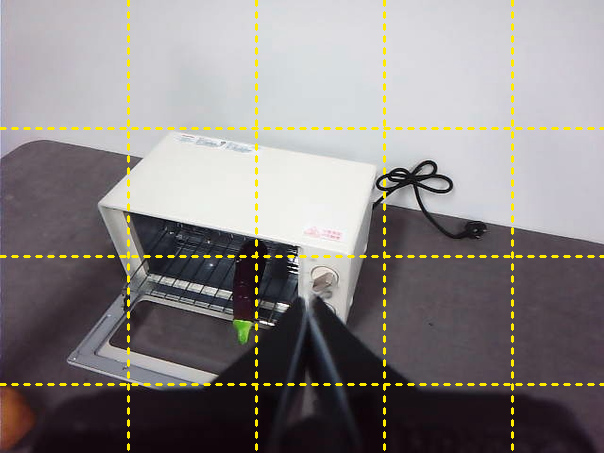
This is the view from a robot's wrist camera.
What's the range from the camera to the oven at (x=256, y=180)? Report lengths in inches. roughly 25.2 in
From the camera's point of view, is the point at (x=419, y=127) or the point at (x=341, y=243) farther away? the point at (x=419, y=127)
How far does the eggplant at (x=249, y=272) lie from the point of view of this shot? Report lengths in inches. roughly 24.2 in
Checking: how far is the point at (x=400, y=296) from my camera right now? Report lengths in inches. roughly 29.1 in
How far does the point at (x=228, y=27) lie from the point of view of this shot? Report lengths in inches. roughly 30.7 in
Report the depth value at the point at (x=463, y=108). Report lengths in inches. roughly 29.8 in
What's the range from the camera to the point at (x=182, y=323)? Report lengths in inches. roughly 27.0 in
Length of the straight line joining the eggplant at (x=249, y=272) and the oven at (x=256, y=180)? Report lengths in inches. roughly 5.6 in
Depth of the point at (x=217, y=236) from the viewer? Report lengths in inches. roughly 30.5 in
